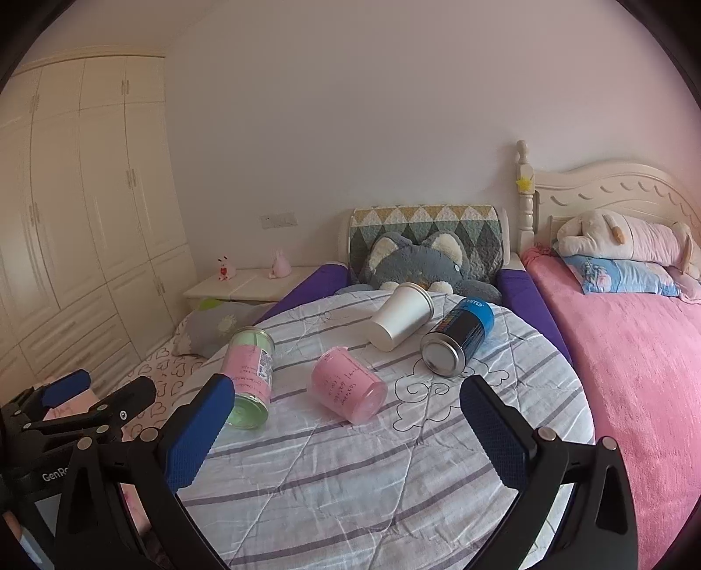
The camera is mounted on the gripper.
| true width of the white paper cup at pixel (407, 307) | 0.058m |
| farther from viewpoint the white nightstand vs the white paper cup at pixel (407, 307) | the white nightstand |
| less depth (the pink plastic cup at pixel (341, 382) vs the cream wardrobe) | the pink plastic cup |
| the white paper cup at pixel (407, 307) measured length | 0.109m |
